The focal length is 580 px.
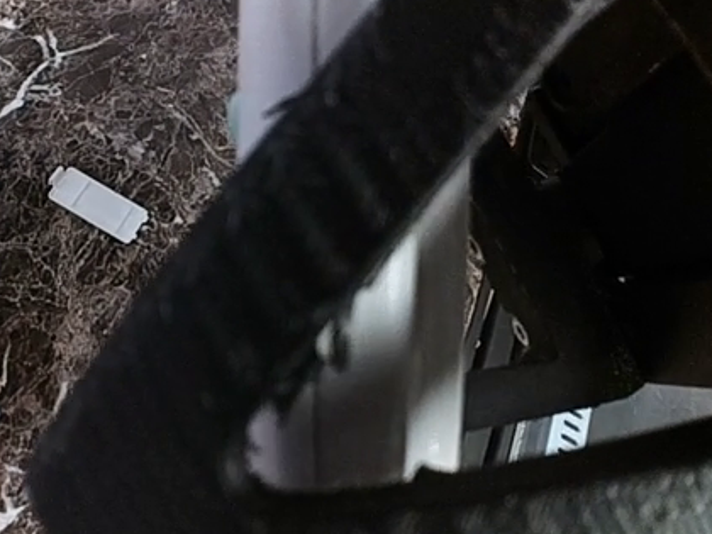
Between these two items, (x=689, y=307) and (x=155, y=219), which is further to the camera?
(x=155, y=219)

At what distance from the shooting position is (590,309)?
0.109 metres

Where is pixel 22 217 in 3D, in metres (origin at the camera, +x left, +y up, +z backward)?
(0.182, 0.028, -0.283)

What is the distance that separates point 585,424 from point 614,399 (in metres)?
0.336

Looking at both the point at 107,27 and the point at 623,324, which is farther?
the point at 107,27

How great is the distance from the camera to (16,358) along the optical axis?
25.6 centimetres

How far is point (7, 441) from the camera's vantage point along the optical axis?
239mm

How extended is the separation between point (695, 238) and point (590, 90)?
0.029 meters

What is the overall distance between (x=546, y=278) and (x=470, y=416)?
3.0 cm

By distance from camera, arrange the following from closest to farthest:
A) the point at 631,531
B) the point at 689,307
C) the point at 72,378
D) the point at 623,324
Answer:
1. the point at 631,531
2. the point at 689,307
3. the point at 623,324
4. the point at 72,378

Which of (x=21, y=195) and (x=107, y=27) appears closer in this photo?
(x=21, y=195)

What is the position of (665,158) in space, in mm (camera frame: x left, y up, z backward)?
(-48, 17, -81)

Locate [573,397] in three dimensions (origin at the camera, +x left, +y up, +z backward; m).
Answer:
(-0.042, -0.025, -0.106)

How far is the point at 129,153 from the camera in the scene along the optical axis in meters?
0.326

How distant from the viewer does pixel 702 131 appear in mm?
71

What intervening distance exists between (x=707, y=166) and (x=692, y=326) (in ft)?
0.090

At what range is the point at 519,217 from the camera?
0.111m

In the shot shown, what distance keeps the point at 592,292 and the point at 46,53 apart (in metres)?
0.357

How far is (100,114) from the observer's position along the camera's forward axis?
12.87 inches

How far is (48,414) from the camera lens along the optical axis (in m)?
0.254

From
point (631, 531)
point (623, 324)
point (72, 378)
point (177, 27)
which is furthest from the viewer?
point (177, 27)

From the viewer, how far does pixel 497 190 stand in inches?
4.37
